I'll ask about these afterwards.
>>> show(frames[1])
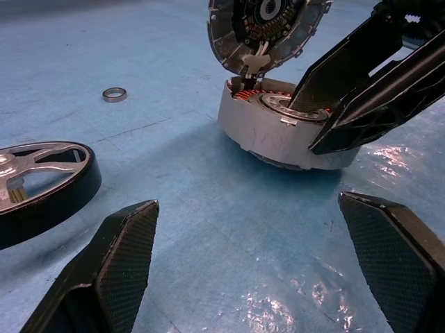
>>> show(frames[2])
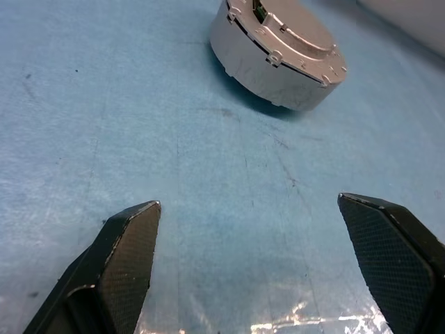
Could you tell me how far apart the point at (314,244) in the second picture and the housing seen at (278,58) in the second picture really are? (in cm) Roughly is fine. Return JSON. {"result_cm": 11}
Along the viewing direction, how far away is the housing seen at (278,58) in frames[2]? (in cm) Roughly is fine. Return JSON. {"result_cm": 15}
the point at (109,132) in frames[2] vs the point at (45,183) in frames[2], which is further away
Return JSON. {"result": "point at (109,132) in frames[2]"}
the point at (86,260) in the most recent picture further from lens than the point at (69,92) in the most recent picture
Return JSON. {"result": false}
